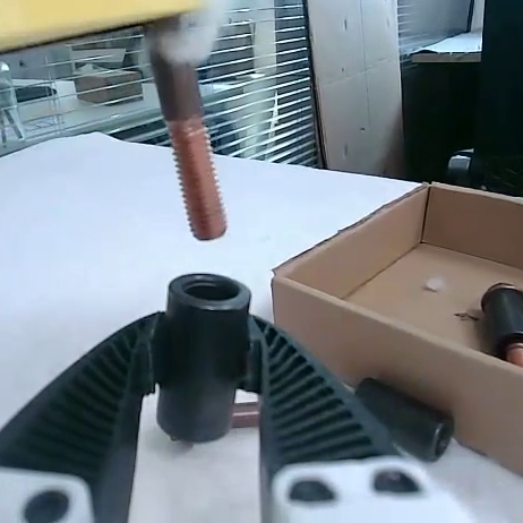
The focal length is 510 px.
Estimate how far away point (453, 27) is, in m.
2.15
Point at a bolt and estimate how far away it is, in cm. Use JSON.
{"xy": [187, 139], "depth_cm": 12.7}
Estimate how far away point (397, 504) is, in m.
0.07
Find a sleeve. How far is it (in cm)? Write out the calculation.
Pixel: (200, 377)
Opposite edges: (196, 441), (207, 274)
Size in the image = sqrt((207 - 196)**2 + (441 - 274)**2) = 167 px
Physical size ~ 4.1 cm
Distance from the camera = focal length * physical size / size in the image = 510 * 4.1 / 167 = 12.5 cm
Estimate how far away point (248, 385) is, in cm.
12.0
